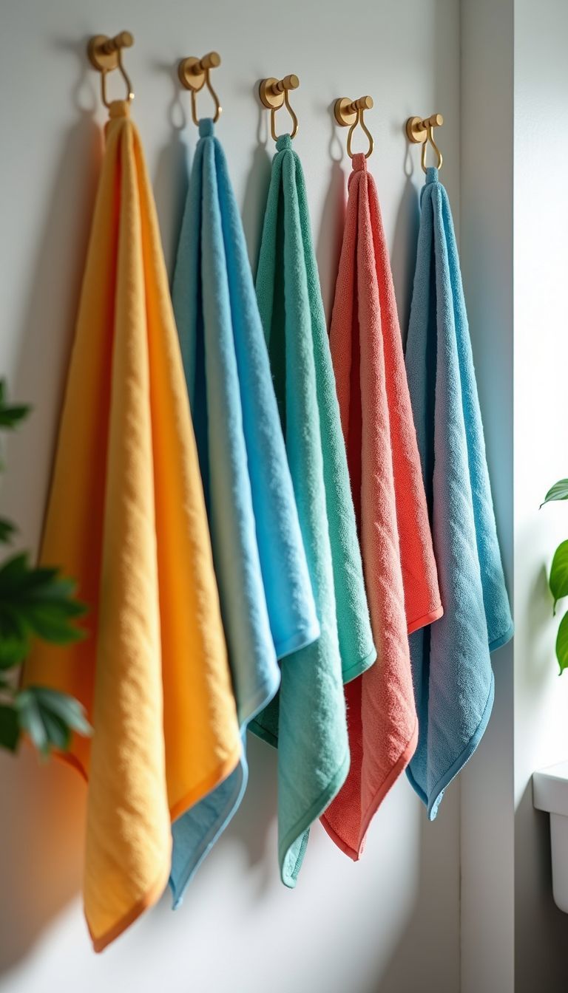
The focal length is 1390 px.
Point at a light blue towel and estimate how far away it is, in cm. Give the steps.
Pixel: (236, 471)
Endpoints: (182, 894), (206, 119)
Span in pixels = √((206 - 182)² + (894 - 119)²) = 775 px
True span ≈ 64.5 cm
Depth = focal length × true span / span in pixels = 1390 × 64.5 / 775 = 115.7 cm
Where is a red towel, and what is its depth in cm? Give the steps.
Pixel: (376, 511)
Endpoints: (356, 859), (361, 159)
Span in pixels = √((361 - 356)² + (859 - 159)²) = 700 px
True span ≈ 66.3 cm
Depth = focal length × true span / span in pixels = 1390 × 66.3 / 700 = 131.7 cm
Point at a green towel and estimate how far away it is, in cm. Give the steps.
Pixel: (320, 522)
Endpoints: (285, 135), (291, 886)
Span in pixels = √((291 - 285)² + (886 - 135)²) = 751 px
True span ≈ 66.4 cm
Depth = focal length × true span / span in pixels = 1390 × 66.4 / 751 = 122.9 cm
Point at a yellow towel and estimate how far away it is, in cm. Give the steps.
Pixel: (132, 560)
Endpoints: (120, 101), (144, 906)
Span in pixels = √((144 - 120)² + (906 - 101)²) = 805 px
True span ≈ 63.7 cm
Depth = focal length × true span / span in pixels = 1390 × 63.7 / 805 = 110.0 cm
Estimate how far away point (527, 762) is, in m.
1.484
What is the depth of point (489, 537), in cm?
142.8
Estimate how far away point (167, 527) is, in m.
1.117
